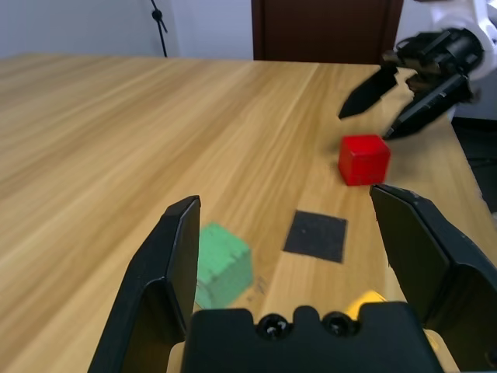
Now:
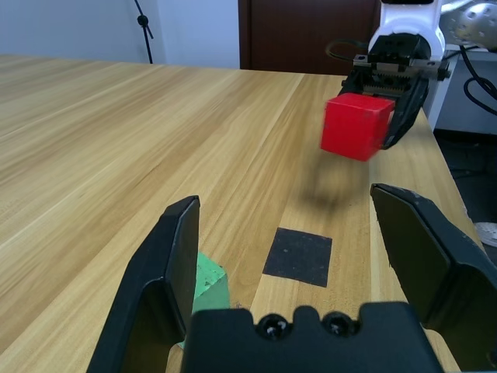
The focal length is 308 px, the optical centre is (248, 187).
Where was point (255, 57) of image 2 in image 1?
[269, 48]
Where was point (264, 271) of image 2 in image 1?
[283, 249]
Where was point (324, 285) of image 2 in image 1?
[341, 262]
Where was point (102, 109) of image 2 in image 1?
[124, 102]
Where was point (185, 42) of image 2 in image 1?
[199, 35]
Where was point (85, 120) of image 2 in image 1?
[109, 112]
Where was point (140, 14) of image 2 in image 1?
[155, 9]
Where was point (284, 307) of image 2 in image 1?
[303, 280]
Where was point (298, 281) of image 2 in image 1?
[316, 258]
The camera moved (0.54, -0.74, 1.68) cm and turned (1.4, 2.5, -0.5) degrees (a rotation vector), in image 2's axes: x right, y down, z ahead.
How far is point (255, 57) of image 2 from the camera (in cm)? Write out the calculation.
Match in image 1: (269, 48)
Lens distortion: small
With the camera's turn undone = (269, 48) rotated by (-1.4, -2.5, 0.5) degrees = (257, 57)
Parallax in x = 257 - 255 = 2 px, too small to triangulate
Estimated depth ~ 192.9 cm
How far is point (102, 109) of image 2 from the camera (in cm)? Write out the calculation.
Match in image 1: (124, 102)
Lens distortion: small
With the camera's turn undone = (124, 102) rotated by (-1.4, -2.5, 0.5) degrees = (110, 107)
Parallax in x = 110 - 102 = 8 px, too small to triangulate
Estimated depth ~ 51.3 cm
